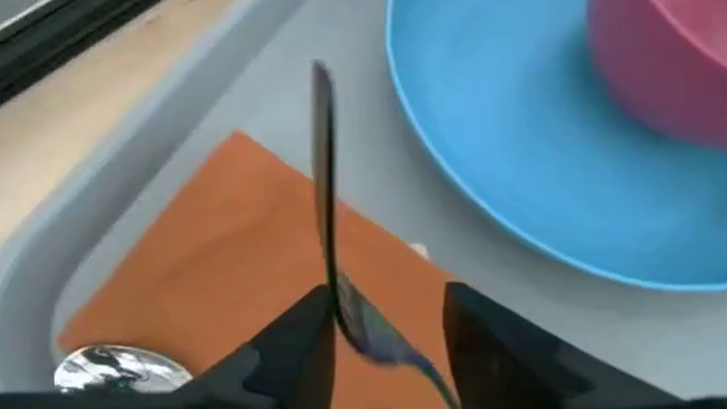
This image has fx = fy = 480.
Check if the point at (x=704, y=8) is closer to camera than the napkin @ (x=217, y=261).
no

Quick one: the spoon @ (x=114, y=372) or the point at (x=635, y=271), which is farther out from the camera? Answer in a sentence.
Between the point at (x=635, y=271) and the spoon @ (x=114, y=372), the greater distance from the camera belongs to the point at (x=635, y=271).

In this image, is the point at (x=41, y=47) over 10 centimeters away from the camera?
yes

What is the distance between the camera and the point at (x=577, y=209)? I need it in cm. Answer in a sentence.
Relative to the camera, the point at (x=577, y=209) sits at a depth of 25.6 centimeters.

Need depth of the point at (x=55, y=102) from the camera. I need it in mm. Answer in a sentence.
The distance between the lens and the point at (x=55, y=102) is 250 millimeters.

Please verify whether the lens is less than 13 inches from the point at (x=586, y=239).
yes

